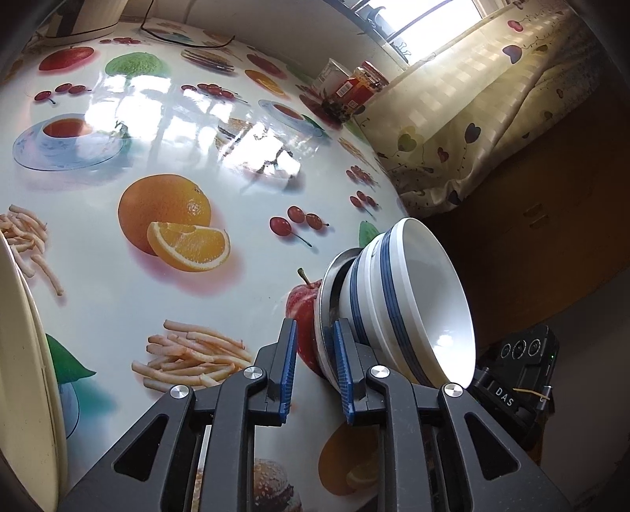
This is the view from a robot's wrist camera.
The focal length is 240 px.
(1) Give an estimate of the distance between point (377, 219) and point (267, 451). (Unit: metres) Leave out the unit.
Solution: 0.293
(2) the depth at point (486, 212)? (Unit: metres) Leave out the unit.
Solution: 0.821
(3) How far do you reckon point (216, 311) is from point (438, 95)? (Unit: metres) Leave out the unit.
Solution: 0.663
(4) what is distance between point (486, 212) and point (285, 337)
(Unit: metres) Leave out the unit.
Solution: 1.067
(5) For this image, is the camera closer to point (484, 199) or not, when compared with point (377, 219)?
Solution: no
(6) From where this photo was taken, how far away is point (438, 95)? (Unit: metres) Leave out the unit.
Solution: 0.438
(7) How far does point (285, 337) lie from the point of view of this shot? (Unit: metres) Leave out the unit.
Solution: 0.103
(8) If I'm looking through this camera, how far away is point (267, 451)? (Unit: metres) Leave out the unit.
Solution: 0.108
